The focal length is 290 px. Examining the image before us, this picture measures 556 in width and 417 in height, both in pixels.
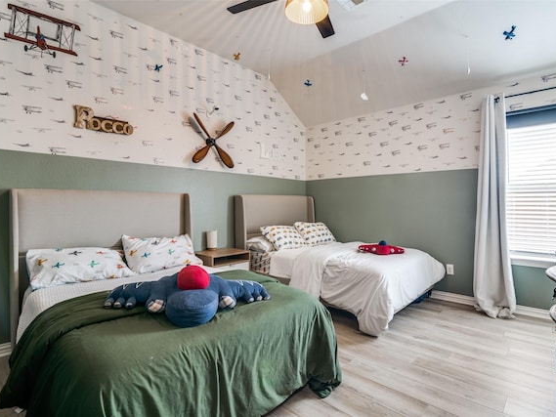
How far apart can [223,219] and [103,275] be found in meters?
1.59

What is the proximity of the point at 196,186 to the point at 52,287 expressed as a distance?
1.70 m

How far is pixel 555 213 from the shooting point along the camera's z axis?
2889 mm

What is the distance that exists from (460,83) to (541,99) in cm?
75

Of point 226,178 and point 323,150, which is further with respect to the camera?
point 323,150

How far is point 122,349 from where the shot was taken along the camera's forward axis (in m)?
1.18

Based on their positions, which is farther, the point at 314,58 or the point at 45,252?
the point at 314,58

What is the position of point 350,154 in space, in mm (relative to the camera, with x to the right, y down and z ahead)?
(1057, -782, 4266)

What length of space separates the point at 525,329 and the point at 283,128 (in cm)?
366

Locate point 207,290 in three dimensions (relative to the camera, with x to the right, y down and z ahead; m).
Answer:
(-0.37, 0.43, 1.56)

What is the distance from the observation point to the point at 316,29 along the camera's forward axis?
116 inches

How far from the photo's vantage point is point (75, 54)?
255cm

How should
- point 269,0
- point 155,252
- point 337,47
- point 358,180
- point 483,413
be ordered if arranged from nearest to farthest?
1. point 483,413
2. point 269,0
3. point 155,252
4. point 337,47
5. point 358,180

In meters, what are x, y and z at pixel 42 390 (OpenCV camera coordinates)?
(-0.95, 0.74, 1.22)

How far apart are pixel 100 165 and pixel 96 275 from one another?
1037 mm

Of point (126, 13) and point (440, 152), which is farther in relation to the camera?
point (440, 152)

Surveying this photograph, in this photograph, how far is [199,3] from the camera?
261 centimetres

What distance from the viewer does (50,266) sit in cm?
211

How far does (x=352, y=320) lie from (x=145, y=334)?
2197mm

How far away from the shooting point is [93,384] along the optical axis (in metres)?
1.04

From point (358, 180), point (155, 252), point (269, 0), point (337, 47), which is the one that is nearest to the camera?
point (269, 0)

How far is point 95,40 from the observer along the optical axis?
2655 mm

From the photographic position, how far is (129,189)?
288cm
